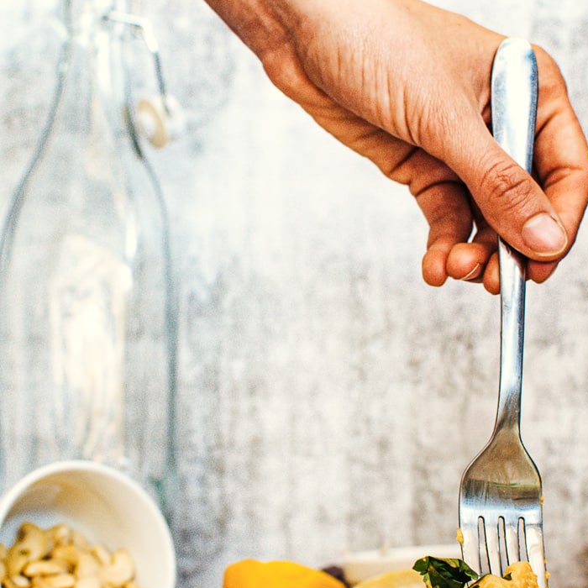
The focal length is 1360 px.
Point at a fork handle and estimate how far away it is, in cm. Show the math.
Location: (511, 260)
Endpoints: (509, 424), (515, 37)
Size in the image = sqrt((515 - 509)^2 + (424 - 37)^2) = 387 px
Actual size ≈ 15.4 cm
Depth = focal length * actual size / size in the image = 1360 * 15.4 / 387 = 54.1 cm
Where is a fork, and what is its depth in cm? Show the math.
Location: (506, 457)
Endpoints: (499, 574), (515, 38)
Size in the image = sqrt((515 - 499)^2 + (574 - 38)^2) = 536 px
Actual size ≈ 19.9 cm
Depth = focal length * actual size / size in the image = 1360 * 19.9 / 536 = 50.5 cm
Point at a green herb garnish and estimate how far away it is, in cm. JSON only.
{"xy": [448, 582], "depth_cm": 44.9}
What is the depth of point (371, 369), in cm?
76.4
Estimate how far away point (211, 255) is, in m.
0.780
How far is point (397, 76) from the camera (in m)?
0.560
